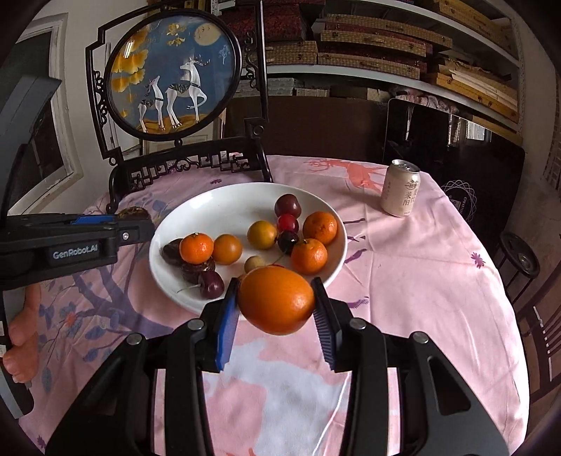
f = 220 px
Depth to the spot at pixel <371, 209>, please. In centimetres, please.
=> approximately 36.5cm
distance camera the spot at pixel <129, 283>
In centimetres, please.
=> approximately 23.7cm
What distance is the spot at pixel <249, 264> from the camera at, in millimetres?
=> approximately 234mm
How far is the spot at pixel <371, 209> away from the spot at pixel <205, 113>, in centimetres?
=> approximately 38.3cm
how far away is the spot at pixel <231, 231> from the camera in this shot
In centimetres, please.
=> approximately 31.7cm
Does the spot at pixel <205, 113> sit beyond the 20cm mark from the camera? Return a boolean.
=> true
